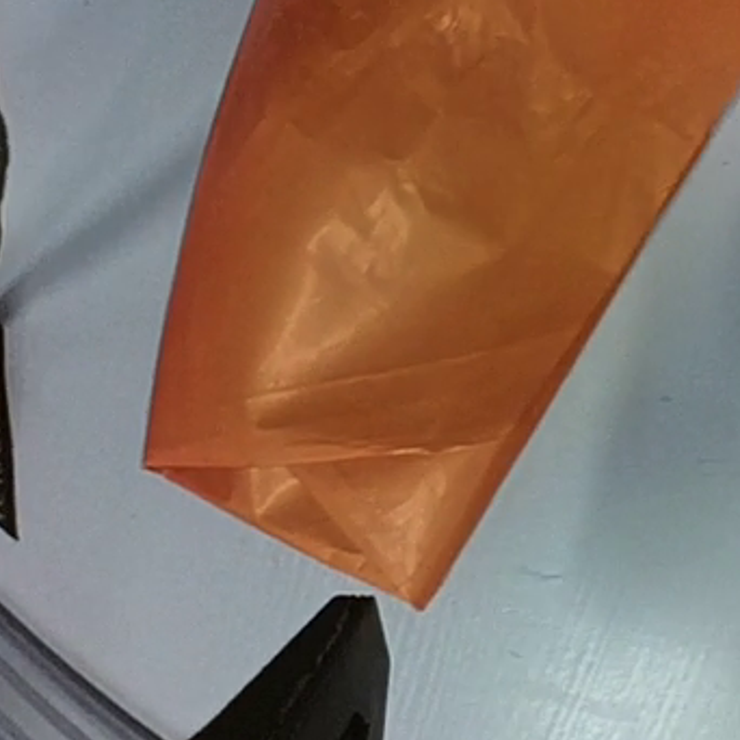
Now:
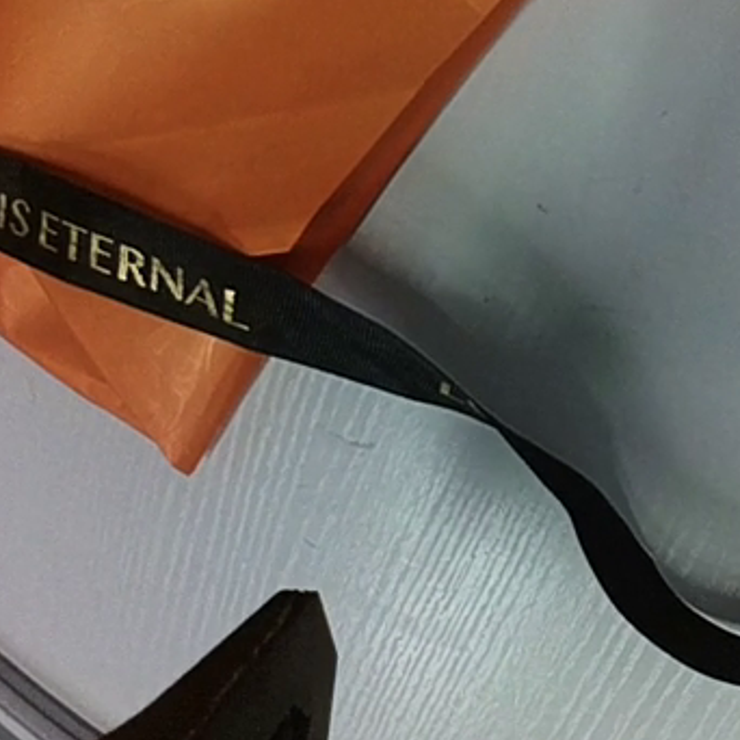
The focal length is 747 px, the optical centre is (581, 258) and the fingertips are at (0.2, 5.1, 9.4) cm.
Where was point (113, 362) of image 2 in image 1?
[362, 533]
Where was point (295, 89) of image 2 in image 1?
[493, 334]
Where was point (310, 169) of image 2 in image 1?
[511, 386]
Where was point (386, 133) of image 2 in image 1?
[562, 357]
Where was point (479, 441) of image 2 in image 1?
[638, 564]
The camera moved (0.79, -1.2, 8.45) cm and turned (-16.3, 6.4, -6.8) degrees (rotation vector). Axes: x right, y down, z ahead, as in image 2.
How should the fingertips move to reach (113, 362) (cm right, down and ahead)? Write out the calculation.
Same point in image 1: (362, 533)
Lens distortion: too large to triangulate
Depth by eye: about 16.3 cm
Right of the camera: about -11.9 cm
Down from the camera: about 2.6 cm
From the fingertips = (right, down, depth) - fingertips = (-11.9, 2.6, 16.3) - (0.2, 5.1, 9.4) = (-12.1, -2.5, 6.9) cm
If I closed now, would that point be between the fingertips? no
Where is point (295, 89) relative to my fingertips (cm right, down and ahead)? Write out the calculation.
Same point in image 1: (493, 334)
Lens distortion: too large to triangulate
Depth by eye: about 15.0 cm
Right of the camera: about -6.1 cm
Down from the camera: about -3.6 cm
From the fingertips = (right, down, depth) - fingertips = (-6.1, -3.6, 15.0) - (0.2, 5.1, 9.4) = (-6.3, -8.7, 5.6) cm
If I closed now, would that point be between the fingertips? no
